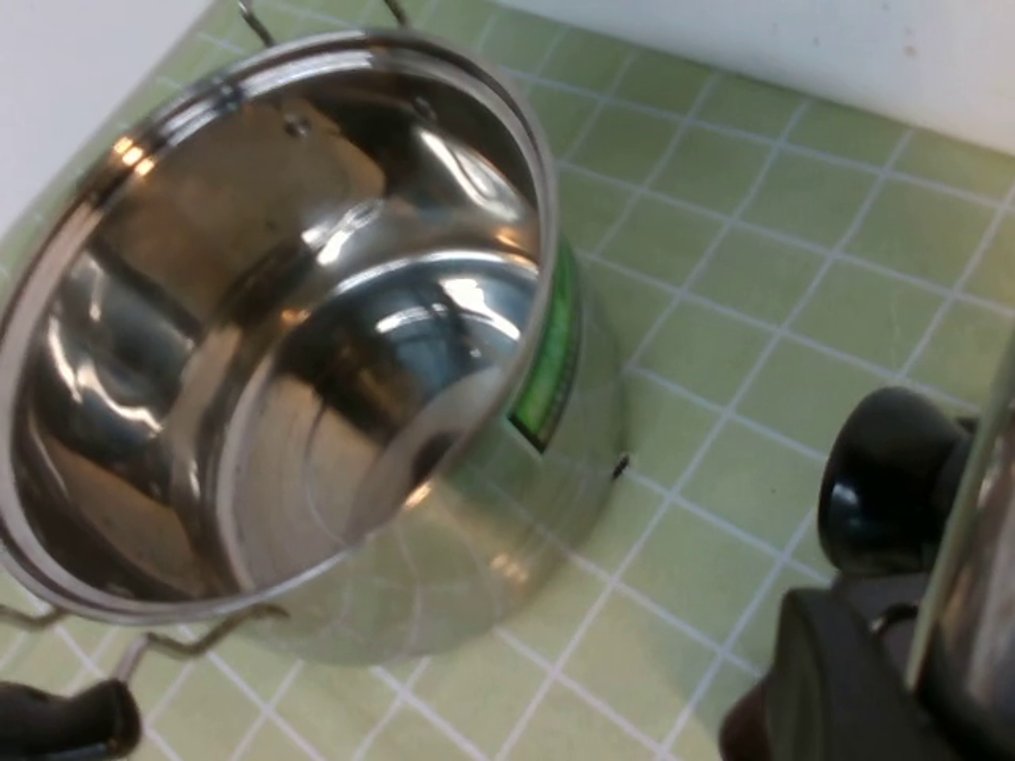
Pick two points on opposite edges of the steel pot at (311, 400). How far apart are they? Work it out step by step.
Actual size ~ 24.1 cm
Edges: (190, 93), (370, 661)
Apparent size = sqrt((370 - 190)**2 + (661 - 93)**2) = 596 px
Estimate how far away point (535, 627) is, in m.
0.38
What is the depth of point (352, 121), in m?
0.41
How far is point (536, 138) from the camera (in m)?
0.32
